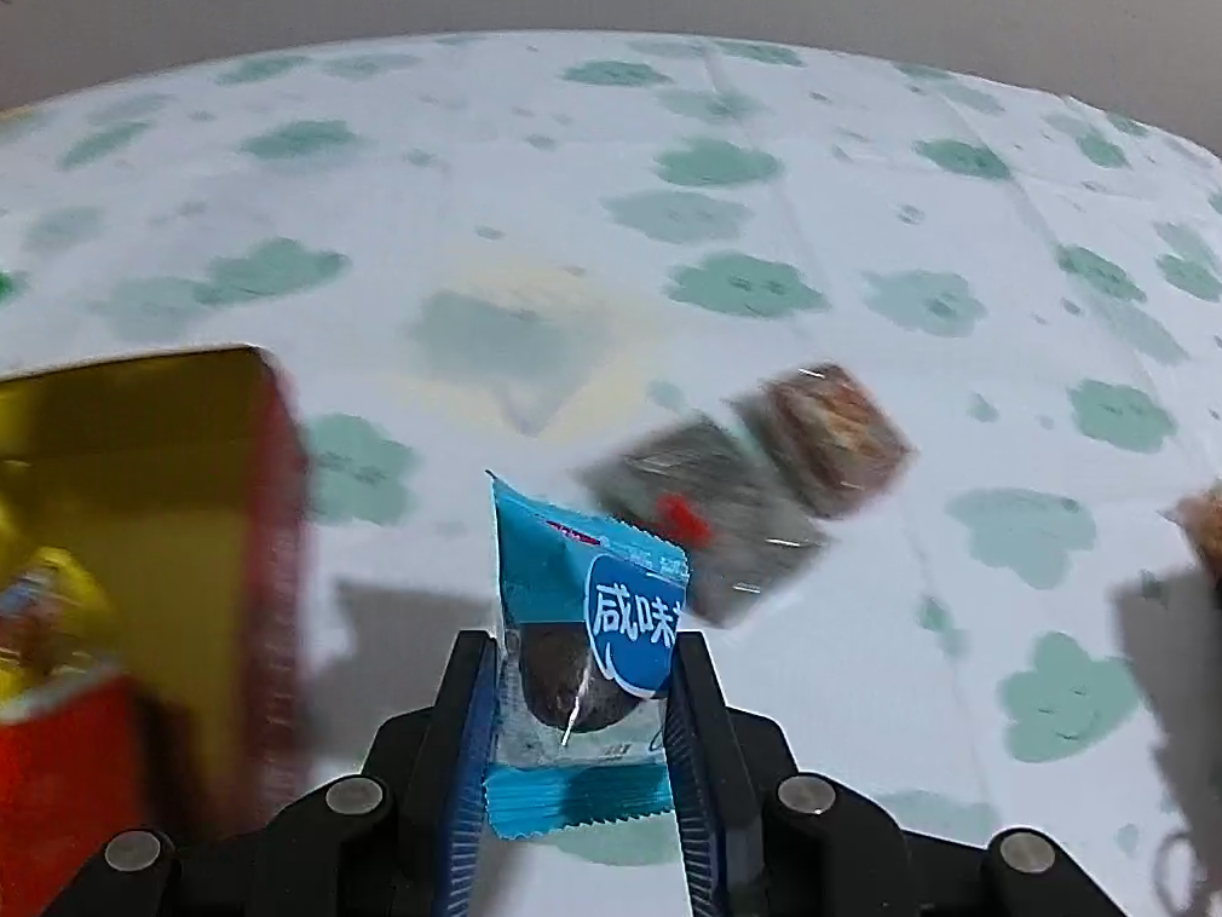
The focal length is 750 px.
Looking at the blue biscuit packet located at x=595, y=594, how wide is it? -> approx. 2.5 centimeters
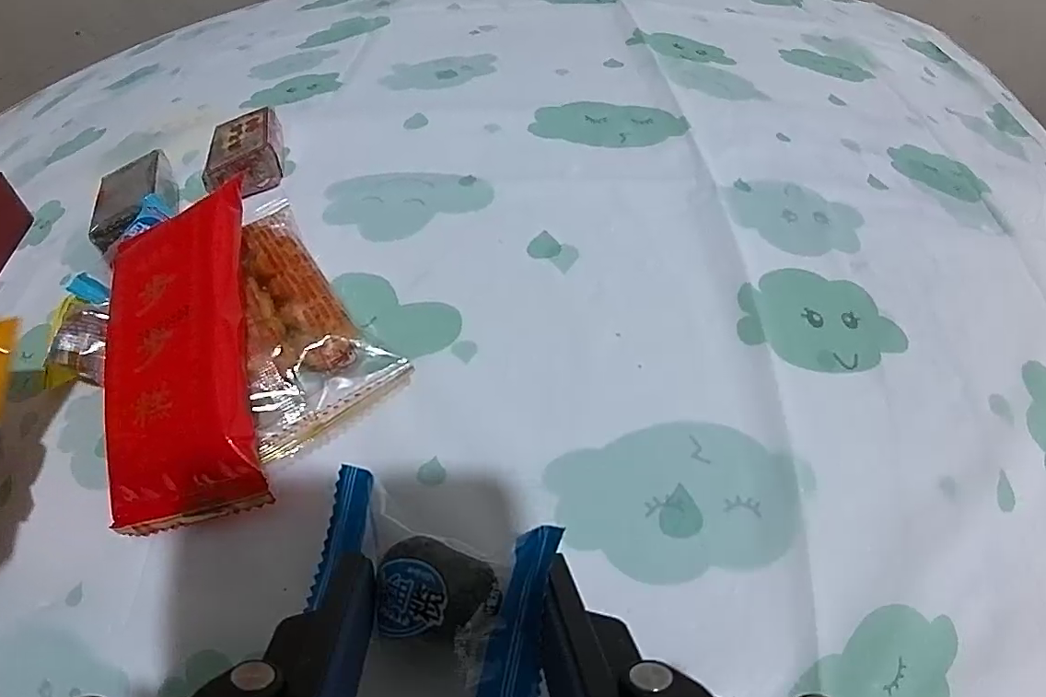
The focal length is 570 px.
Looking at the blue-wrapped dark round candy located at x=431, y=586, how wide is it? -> approx. 2.4 centimeters
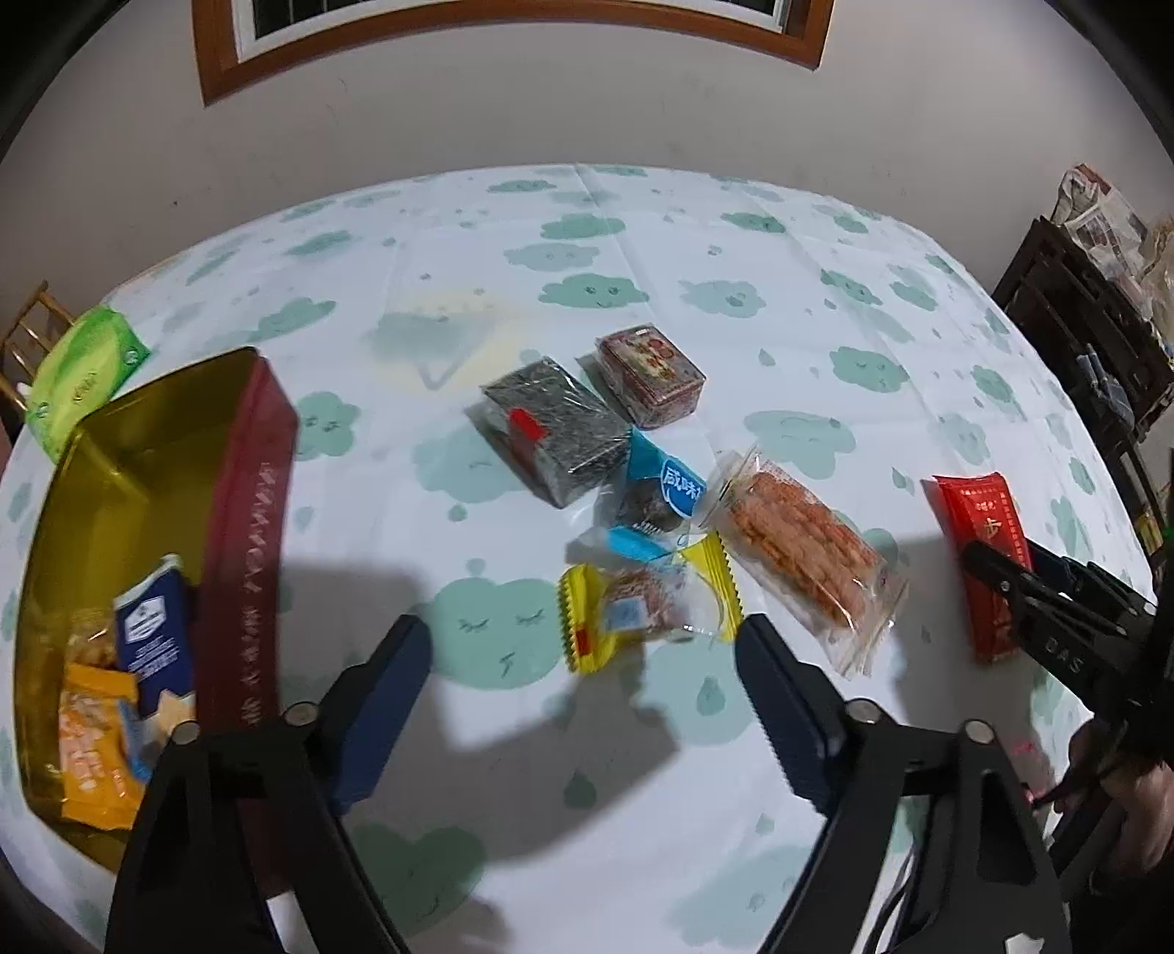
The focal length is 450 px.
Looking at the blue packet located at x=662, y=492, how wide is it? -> approx. 2.8 centimeters
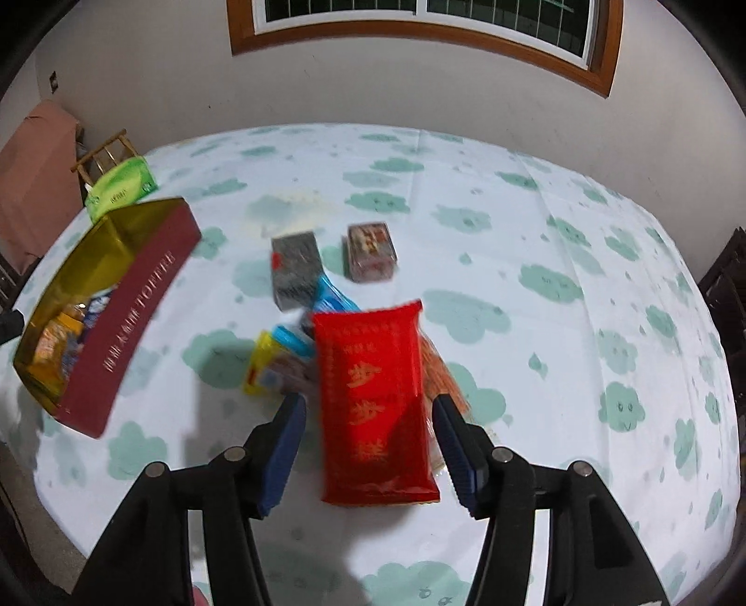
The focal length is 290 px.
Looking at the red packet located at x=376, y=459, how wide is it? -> approx. 5.1 centimeters
